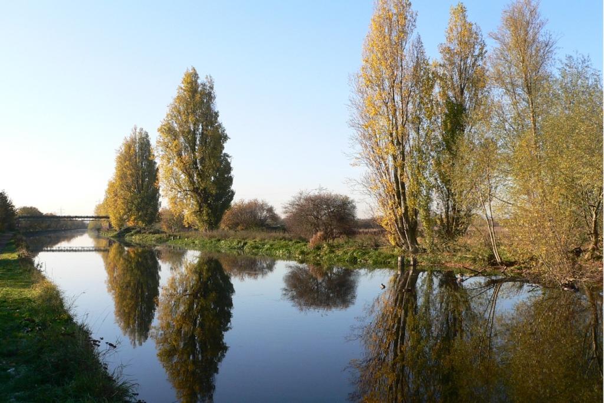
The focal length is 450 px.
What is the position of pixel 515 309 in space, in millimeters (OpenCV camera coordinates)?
(4795, 2421, 10000)

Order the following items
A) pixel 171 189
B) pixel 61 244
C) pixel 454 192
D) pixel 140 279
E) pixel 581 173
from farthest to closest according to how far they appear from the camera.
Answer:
pixel 61 244
pixel 171 189
pixel 454 192
pixel 140 279
pixel 581 173

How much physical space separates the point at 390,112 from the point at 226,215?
22015 millimetres

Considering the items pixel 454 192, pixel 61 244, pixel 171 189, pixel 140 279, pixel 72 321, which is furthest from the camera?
pixel 61 244

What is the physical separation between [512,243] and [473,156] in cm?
322

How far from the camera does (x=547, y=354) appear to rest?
6.89m

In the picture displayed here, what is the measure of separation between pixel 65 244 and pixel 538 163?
4413 cm

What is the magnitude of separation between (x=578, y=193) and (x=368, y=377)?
960 cm

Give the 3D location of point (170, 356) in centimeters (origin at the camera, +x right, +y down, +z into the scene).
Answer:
(-209, 245, 707)

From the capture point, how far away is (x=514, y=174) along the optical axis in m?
13.0

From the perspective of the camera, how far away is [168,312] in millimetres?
10156

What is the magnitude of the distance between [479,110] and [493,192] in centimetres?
464

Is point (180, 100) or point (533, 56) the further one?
point (180, 100)

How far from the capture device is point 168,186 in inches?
1278

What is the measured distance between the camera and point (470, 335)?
799cm

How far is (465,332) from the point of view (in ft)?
26.7

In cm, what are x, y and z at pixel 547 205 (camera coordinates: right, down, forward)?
(633, 9, 1152)

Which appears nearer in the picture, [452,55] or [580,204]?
[580,204]

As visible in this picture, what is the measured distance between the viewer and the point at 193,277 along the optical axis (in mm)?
15930

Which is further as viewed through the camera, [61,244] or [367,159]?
[61,244]

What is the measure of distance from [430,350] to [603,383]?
228 cm

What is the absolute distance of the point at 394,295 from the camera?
11.8 metres

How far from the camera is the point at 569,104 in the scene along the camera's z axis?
1497 centimetres
